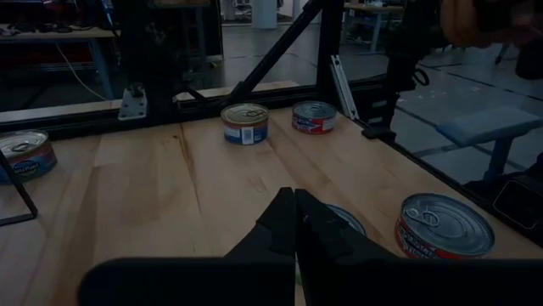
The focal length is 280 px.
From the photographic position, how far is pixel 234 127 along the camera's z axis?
1.533ft

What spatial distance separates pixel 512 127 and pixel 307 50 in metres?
3.558

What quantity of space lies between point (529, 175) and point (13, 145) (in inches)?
26.48

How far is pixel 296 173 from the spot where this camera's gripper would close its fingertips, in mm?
302

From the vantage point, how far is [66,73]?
10.107 ft

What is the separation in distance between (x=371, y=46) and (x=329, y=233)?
5.075 meters

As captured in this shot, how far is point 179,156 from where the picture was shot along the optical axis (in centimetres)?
44.6

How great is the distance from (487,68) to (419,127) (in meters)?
2.963

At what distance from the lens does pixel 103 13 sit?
7.708 feet

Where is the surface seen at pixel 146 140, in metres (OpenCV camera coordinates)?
(-0.228, -0.027, 0.492)

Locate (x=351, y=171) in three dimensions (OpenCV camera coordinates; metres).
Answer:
(0.119, 0.024, 0.417)

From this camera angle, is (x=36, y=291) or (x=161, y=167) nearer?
(x=36, y=291)

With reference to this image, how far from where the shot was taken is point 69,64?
9.006 feet

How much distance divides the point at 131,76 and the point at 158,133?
0.112 metres

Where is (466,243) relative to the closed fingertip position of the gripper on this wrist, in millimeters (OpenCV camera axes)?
(176, 66, 153)

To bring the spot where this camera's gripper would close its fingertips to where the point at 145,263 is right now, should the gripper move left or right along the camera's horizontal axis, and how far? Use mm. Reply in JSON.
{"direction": "left", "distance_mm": 26}

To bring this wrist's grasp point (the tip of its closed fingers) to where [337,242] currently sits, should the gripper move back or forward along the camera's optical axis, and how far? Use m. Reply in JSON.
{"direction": "back", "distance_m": 0.045}

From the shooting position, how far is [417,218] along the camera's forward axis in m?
0.289

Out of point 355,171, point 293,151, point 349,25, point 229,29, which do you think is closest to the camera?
point 355,171

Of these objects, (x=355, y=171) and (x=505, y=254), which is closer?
(x=505, y=254)

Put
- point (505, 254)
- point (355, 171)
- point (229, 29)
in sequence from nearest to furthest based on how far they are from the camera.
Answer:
point (505, 254) < point (355, 171) < point (229, 29)

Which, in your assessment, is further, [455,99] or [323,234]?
[455,99]

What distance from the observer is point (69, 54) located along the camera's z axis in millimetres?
2765

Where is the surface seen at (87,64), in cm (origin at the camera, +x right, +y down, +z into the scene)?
(-192.4, -94.5, 282.2)

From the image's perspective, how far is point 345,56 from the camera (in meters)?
4.037

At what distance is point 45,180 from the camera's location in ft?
1.272

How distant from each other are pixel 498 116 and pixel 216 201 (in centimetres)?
84.7
